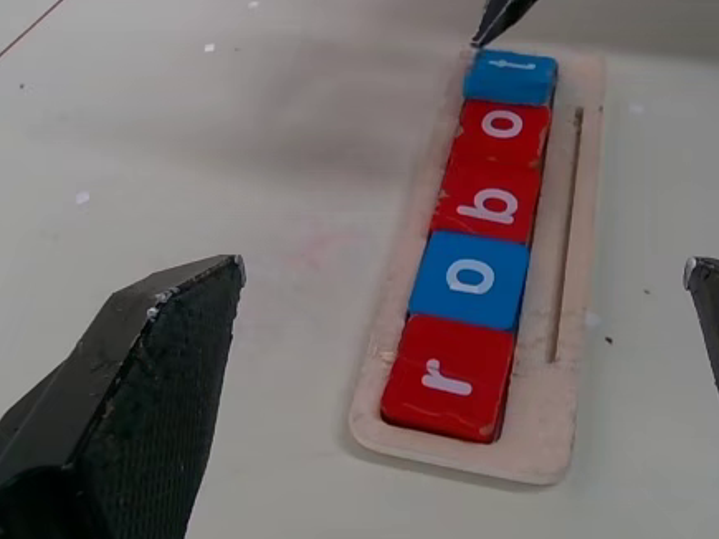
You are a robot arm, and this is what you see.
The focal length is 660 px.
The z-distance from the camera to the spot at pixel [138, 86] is twenty-six centimetres.
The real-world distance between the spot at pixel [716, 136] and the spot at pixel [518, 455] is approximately fourteen centimetres.
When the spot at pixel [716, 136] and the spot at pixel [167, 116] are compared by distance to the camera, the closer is the spot at pixel [716, 136].
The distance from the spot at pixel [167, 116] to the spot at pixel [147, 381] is twenty centimetres.
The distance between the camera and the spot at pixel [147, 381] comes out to seven centimetres.
